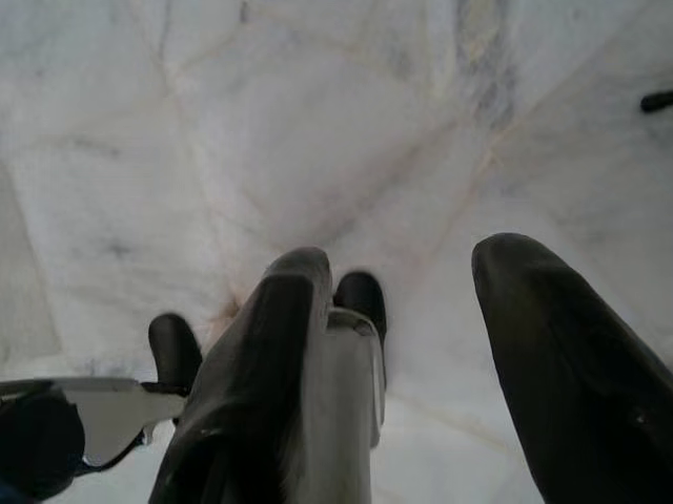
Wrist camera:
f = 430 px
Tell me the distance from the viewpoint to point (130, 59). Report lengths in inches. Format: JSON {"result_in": 25.7}
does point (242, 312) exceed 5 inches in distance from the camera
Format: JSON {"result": false}
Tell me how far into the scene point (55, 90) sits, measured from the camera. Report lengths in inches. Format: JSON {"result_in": 26.5}
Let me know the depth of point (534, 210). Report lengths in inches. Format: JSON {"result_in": 23.4}
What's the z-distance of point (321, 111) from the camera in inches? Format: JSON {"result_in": 24.5}
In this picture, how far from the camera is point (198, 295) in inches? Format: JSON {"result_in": 26.3}
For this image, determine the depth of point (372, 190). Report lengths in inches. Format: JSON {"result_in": 24.5}
